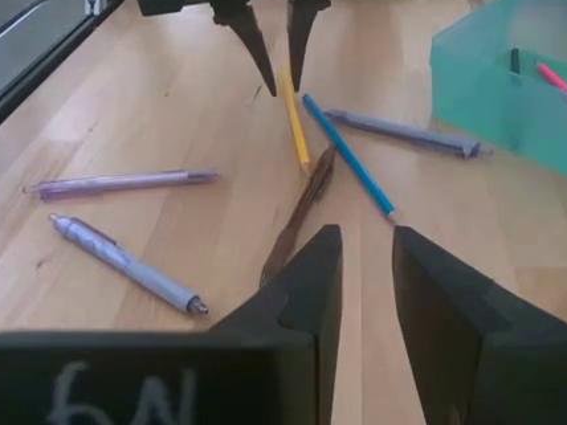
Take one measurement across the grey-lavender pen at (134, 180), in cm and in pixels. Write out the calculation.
Actual size ≈ 14.6 cm
Edges: (26, 193), (217, 171)
Apparent size = √((217 - 26)² + (193 - 171)²) = 192 px
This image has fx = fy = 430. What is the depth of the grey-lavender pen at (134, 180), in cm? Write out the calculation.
Distance = focal length · actual size / apparent size = 430 · 14.6 / 192 = 32.7 cm
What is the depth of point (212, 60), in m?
0.469
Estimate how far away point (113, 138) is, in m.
0.371
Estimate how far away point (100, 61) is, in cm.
47.6
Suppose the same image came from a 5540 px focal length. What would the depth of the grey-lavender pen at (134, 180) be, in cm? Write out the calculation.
Distance = focal length · actual size / apparent size = 5540 · 14.6 / 192 = 421.3 cm
